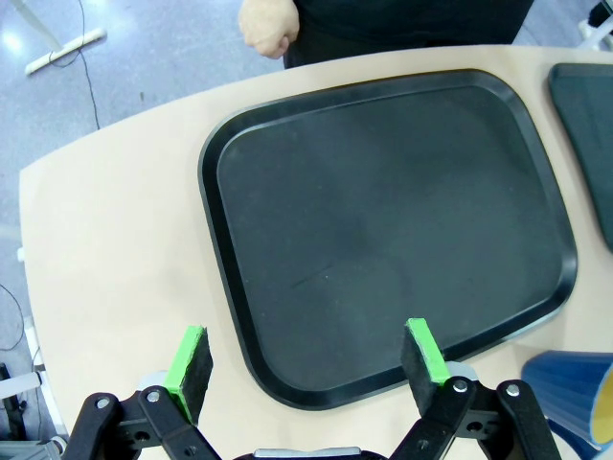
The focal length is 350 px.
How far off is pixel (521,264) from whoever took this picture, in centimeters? Close to 29.2 cm.
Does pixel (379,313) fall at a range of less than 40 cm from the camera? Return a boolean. true
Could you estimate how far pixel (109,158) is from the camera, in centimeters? That's 29.4 cm.
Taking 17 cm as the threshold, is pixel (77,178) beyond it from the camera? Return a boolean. true
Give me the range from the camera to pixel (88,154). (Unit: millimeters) Roughly 294 mm from the viewpoint.
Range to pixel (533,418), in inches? It's 2.9 in away.
